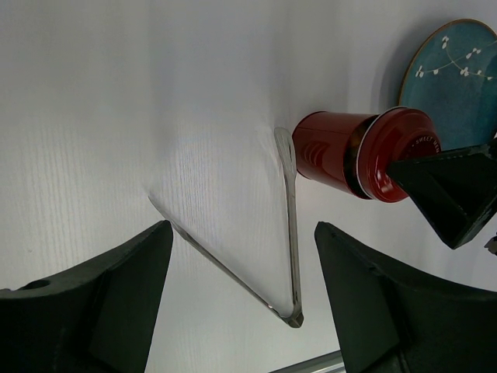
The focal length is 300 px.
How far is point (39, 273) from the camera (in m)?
0.30
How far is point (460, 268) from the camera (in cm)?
56.1
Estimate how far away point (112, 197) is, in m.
0.30
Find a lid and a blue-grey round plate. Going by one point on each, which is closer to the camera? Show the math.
Lid: at (401, 134), depth ≈ 25.0 cm
Blue-grey round plate: at (449, 83), depth ≈ 42.6 cm
Compare the depths: 25.0 < 42.6
Closer to the camera: lid
